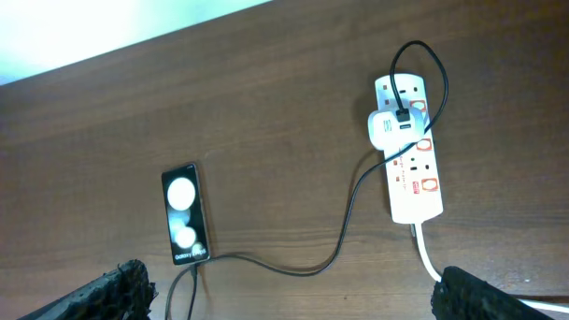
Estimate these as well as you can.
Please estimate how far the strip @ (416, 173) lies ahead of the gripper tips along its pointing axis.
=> 295 mm
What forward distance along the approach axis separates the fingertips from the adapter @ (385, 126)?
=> 307 mm
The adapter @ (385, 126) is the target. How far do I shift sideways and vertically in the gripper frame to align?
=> Right by 113 mm, then down by 44 mm
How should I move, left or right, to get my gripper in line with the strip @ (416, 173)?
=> Right
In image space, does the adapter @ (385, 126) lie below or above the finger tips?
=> Above
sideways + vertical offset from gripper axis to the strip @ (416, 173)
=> Right by 159 mm, then down by 105 mm
